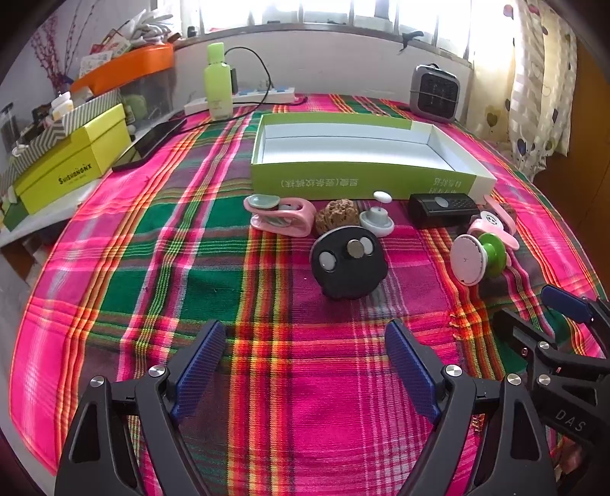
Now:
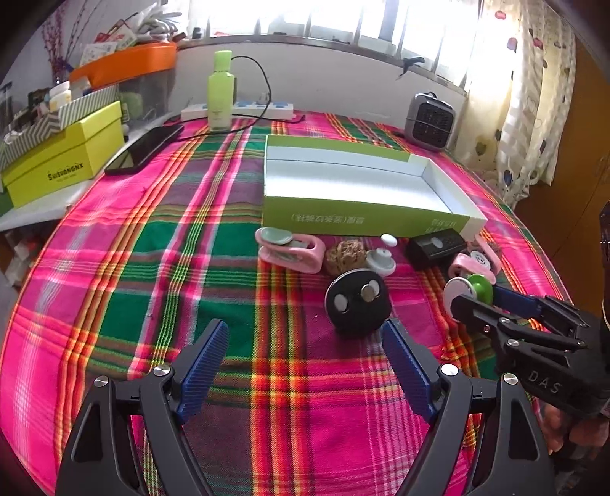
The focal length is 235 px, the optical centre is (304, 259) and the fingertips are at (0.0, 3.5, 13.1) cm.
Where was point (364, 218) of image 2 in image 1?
[358, 179]
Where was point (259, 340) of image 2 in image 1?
[245, 304]
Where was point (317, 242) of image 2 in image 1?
[305, 203]
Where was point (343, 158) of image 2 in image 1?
[342, 130]
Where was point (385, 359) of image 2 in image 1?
[381, 325]
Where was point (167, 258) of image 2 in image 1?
[164, 234]
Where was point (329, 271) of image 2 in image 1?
[319, 232]
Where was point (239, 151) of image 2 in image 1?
[239, 134]
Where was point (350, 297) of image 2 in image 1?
[338, 256]
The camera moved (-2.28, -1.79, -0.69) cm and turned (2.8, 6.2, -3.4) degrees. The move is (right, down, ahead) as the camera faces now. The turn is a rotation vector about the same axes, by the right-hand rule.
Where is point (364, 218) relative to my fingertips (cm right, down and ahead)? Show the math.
Same point in image 1: (358, 179)
Lens distortion: small
Corrected for the turn = (358, 179) rotated by (-2.8, -6.2, 3.4) degrees = (335, 195)
Parallax in x = 335 − 364 = -29 px
Pixels from centre = 335 − 304 = 31 px
Depth = (focal length × move right − pixels from centre × move ahead) / parallax = (235 × (-2.28) − 31 × (-0.69)) / (-29) = (-535.8 − (-21.39)) / (-29) = -514.41 / (-29) = 17.7 cm
Right of the camera ≈ 4.7 cm
Down from the camera ≈ -3.2 cm
Offset = (right, down, depth) − fingertips = (4.7, -3.2, 17.7) − (0.0, 3.5, 13.1) = (4.7, -6.7, 4.6) cm
Between the fingers? no
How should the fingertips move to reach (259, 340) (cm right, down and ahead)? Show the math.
Same point in image 1: (245, 304)
Lens distortion: small
Corrected for the turn = (245, 304) rotated by (-2.8, -6.2, 3.4) degrees = (213, 313)
Parallax in x = 213 − 259 = -46 px
Pixels from centre = 213 − 304 = -91 px
Depth = (focal length × move right − pixels from centre × move ahead) / parallax = (235 × (-2.28) − (-91) × (-0.69)) / (-46) = (-535.8 − 62.79) / (-46) = -598.59 / (-46) = 13.0 cm
Right of the camera ≈ -2.6 cm
Down from the camera ≈ 4.7 cm
Offset = (right, down, depth) − fingertips = (-2.6, 4.7, 13.0) − (0.0, 3.5, 13.1) = (-2.6, 1.2, -0.1) cm
Between the fingers? maybe
